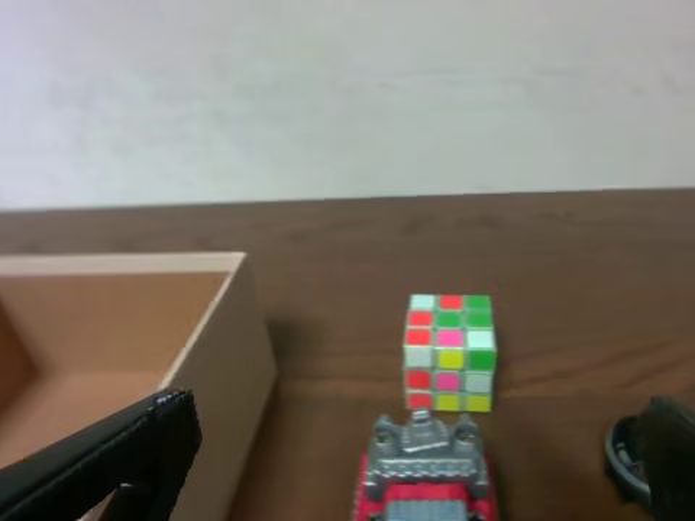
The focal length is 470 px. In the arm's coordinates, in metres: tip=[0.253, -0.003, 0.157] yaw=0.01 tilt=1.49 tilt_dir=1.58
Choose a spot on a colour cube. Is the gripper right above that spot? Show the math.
Colour cube: pixel (449, 352)
Going straight down, the gripper lands: below the picture
Error right in the picture ≈ 0.013 m
Error up in the picture ≈ 0.154 m
Picture right, in the arm's axes = (cos(yaw), sin(yaw)) = (cos(0.01), sin(0.01)) = (1.000, 0.010)
Picture up, in the arm's axes = (-sin(yaw), cos(yaw)) = (-0.010, 1.000)
Move = error right × picture right + error up × picture up = 0.013 × (1.000, 0.010) + 0.154 × (-0.010, 1.000) = (0.011, 0.154) m
Target = tip + move = (0.253, -0.003) + (0.011, 0.154) = (0.264, 0.151) m
Distance to move = √(0.011² + 0.154²) = 0.154 m
Lined up (within 0.02 m)? 0.154 ≥ 0.02, so no
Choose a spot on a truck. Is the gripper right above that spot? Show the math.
Truck: pixel (430, 471)
Going straight down, the gripper lands: below the picture
Error right in the picture ≈ -0.001 m
Error up in the picture ≈ 0.067 m
Picture right, in the arm's axes = (cos(yaw), sin(yaw)) = (cos(0.01), sin(0.01)) = (1.000, 0.010)
Picture up, in the arm's axes = (-sin(yaw), cos(yaw)) = (-0.010, 1.000)
Move = error right × picture right + error up × picture up = -0.001 × (1.000, 0.010) + 0.067 × (-0.010, 1.000) = (-0.002, 0.067) m
Target = tip + move = (0.253, -0.003) + (-0.002, 0.067) = (0.251, 0.064) m
Distance to move = √((-0.002)² + 0.067²) = 0.067 m
Lined up (within 0.02 m)? 0.067 ≥ 0.02, so no
